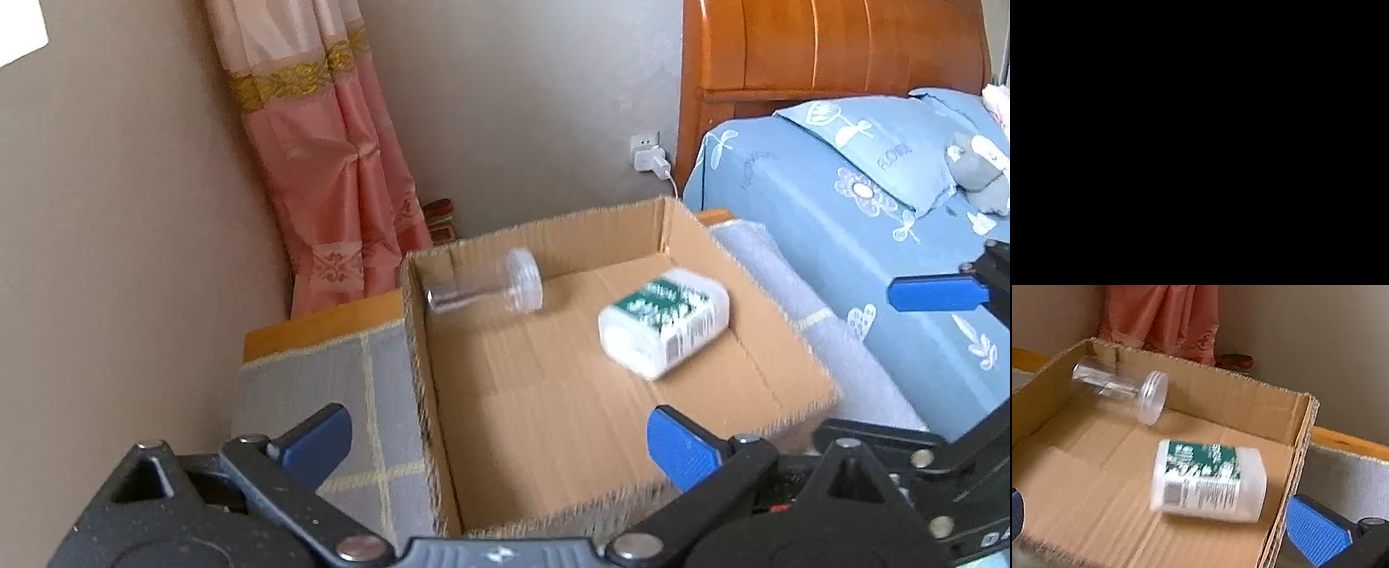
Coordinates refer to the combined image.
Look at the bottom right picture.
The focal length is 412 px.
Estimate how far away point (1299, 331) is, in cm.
104.3
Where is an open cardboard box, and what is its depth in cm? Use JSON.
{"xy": [1226, 391], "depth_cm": 40.6}
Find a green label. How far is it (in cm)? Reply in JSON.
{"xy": [1206, 482], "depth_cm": 28.9}
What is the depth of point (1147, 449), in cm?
39.2
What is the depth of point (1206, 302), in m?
0.882
